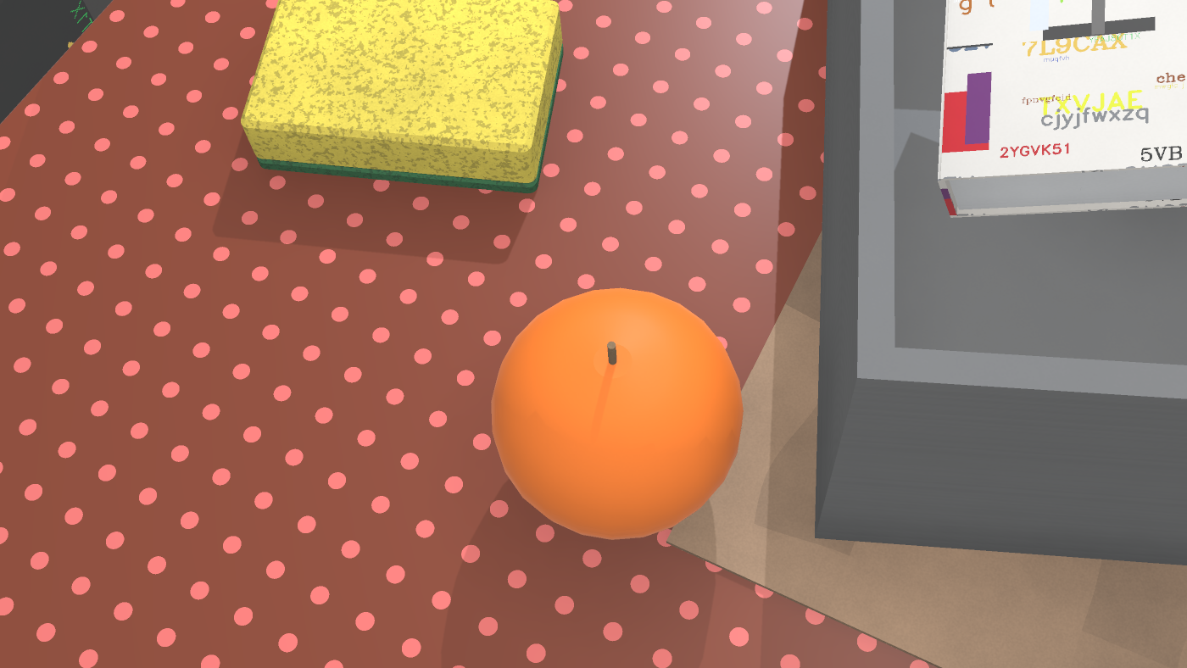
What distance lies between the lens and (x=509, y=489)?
1.569ft

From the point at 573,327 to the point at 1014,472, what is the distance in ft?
0.44

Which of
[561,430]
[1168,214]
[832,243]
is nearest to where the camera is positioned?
[561,430]

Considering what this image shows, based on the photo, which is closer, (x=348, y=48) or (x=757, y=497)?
(x=757, y=497)

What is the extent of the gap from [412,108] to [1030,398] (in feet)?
0.85

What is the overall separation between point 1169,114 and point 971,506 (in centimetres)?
12.7

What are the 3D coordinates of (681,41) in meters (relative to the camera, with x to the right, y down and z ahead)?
(0.035, -0.117, 0.564)

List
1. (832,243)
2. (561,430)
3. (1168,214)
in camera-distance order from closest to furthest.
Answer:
(561,430), (832,243), (1168,214)

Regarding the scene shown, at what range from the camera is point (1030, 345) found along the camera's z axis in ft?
1.60

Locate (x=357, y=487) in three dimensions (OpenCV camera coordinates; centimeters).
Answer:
(-8.0, 5.2, 48.1)

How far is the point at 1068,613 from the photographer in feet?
1.47

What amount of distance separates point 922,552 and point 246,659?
222mm

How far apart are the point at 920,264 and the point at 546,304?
13.5cm

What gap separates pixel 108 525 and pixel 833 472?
0.805 feet

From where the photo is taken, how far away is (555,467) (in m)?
0.41

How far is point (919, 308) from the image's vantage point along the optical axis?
497 mm

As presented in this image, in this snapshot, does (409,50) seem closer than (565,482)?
No

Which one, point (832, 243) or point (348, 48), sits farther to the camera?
point (348, 48)

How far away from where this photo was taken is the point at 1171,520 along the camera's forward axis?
16.54 inches

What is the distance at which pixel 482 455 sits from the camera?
1.590 ft

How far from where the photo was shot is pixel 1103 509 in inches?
16.44

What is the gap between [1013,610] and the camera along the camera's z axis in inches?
17.66

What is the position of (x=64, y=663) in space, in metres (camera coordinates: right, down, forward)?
(-0.171, 0.107, 0.458)
